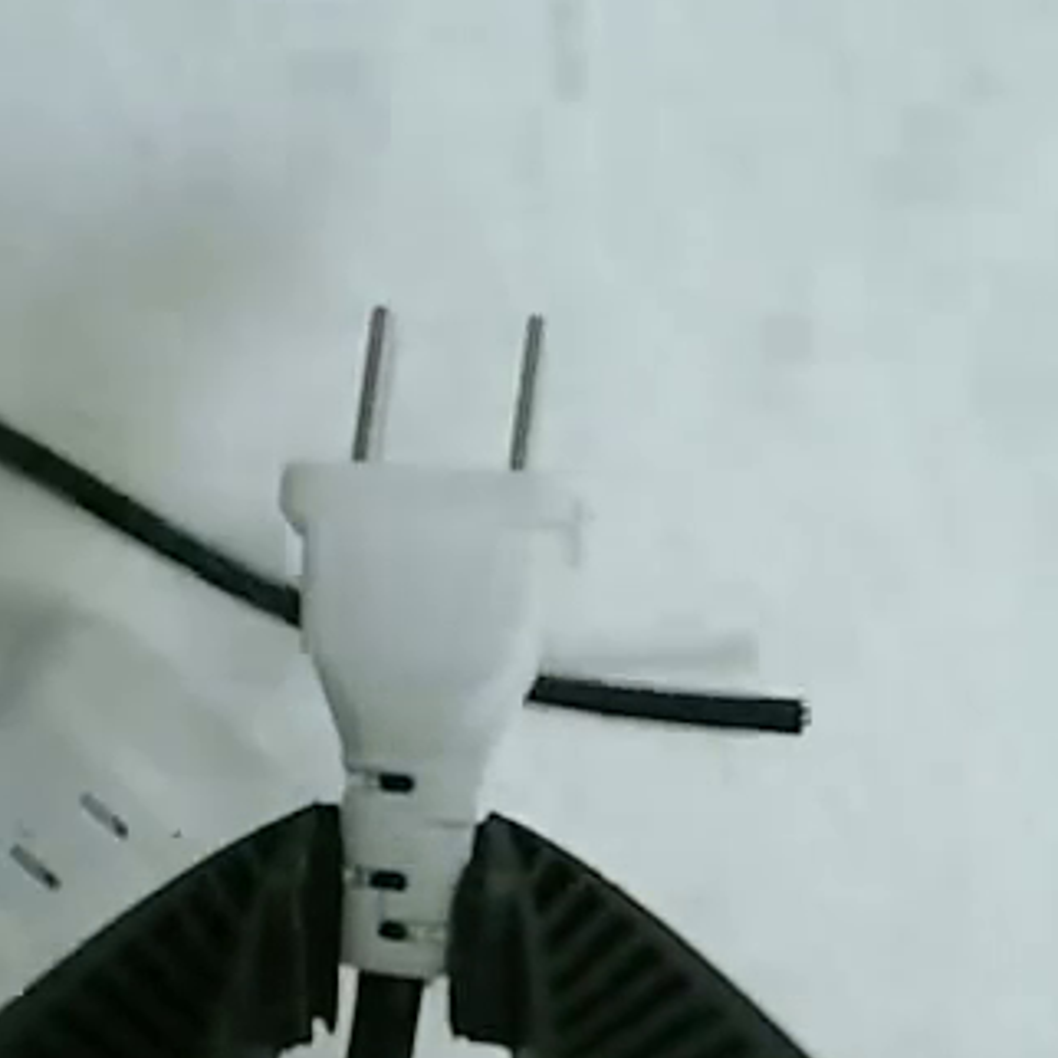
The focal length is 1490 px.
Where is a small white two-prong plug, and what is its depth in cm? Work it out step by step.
Position in the image: (432, 563)
Edges: (310, 656), (544, 625)
Span in the image = sqrt((544 - 310)**2 + (656 - 625)**2) = 236 px
Real span ~ 2.0 cm
Depth = focal length * real span / span in the image = 1490 * 2.0 / 236 = 12.6 cm
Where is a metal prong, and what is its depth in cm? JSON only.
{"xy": [533, 326], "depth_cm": 15.8}
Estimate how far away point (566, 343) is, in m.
0.161
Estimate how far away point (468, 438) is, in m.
0.167
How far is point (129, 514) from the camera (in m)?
0.171
